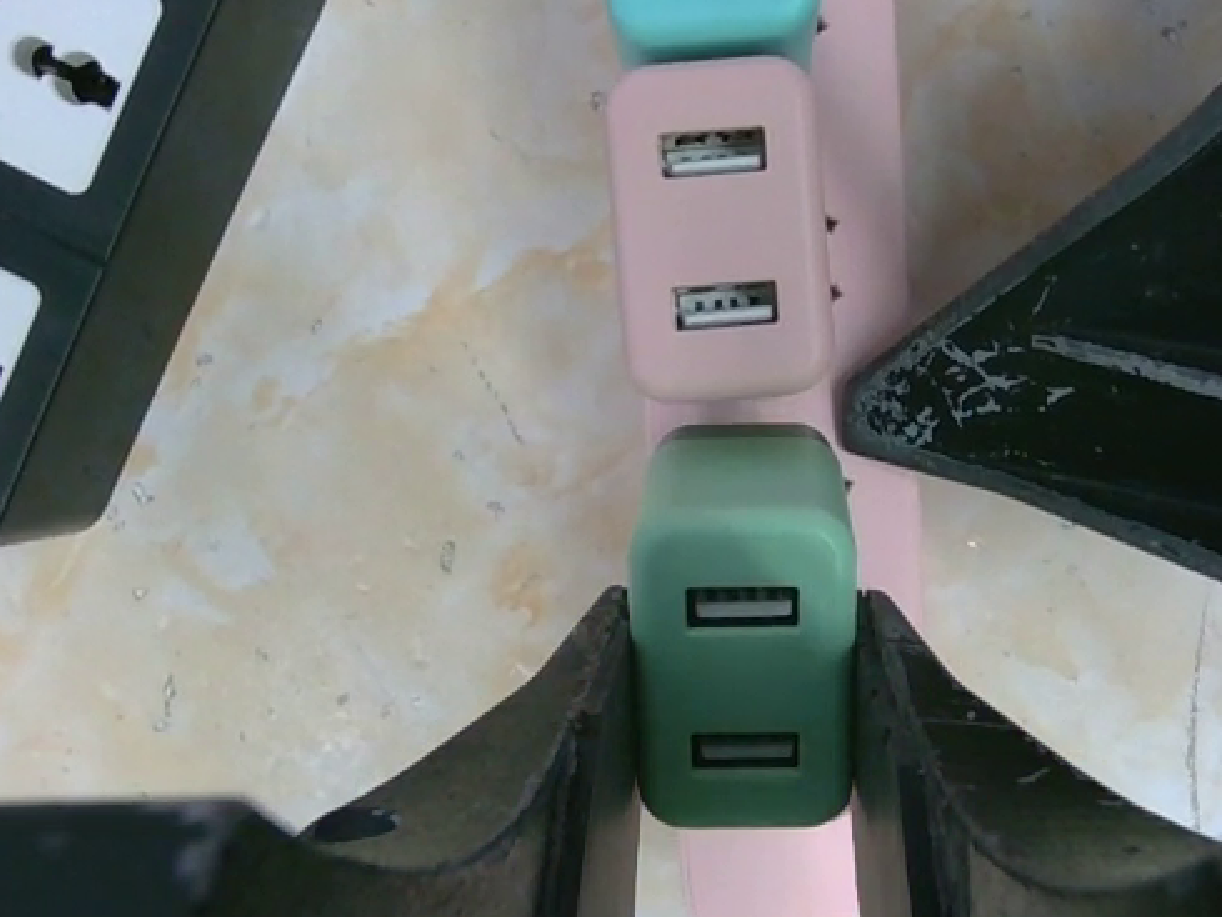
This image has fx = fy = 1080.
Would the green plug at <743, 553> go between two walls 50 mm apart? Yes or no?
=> Yes.
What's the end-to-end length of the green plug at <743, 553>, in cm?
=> 4.8 cm.
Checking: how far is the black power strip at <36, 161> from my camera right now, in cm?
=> 16.7 cm.
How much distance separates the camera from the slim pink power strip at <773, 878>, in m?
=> 0.184 m.
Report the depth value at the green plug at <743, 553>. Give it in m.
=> 0.119 m.
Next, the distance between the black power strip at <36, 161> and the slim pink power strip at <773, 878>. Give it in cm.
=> 16.6 cm.
